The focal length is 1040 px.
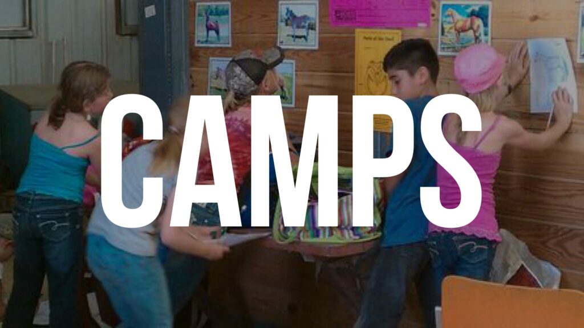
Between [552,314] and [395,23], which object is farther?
[395,23]

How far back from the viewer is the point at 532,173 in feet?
13.0

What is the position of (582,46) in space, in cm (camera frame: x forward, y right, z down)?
(372, 104, -42)

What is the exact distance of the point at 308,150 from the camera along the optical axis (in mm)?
4453

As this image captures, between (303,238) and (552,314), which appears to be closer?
(552,314)

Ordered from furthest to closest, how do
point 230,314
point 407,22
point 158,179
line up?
1. point 230,314
2. point 407,22
3. point 158,179

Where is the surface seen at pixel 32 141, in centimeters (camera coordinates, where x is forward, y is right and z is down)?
(436, -109, -9)

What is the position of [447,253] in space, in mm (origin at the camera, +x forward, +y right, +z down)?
(3713, 557, 320)

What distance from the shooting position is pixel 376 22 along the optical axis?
4.38 m

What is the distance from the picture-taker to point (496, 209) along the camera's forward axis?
4109mm

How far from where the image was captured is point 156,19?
211 inches

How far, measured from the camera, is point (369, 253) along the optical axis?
13.1 ft

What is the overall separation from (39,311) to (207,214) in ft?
6.09

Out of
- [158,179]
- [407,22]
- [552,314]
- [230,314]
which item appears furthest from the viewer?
[230,314]

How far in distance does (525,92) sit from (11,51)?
3.46m

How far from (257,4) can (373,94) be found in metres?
0.81

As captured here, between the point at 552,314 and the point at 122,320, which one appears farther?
the point at 122,320

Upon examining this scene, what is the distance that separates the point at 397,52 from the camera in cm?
391

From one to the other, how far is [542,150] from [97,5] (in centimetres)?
353

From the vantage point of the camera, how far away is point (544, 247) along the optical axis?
3947 millimetres

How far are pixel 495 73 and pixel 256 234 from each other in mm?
1077

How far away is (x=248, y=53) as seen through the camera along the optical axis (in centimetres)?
438

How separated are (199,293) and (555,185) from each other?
6.05 ft
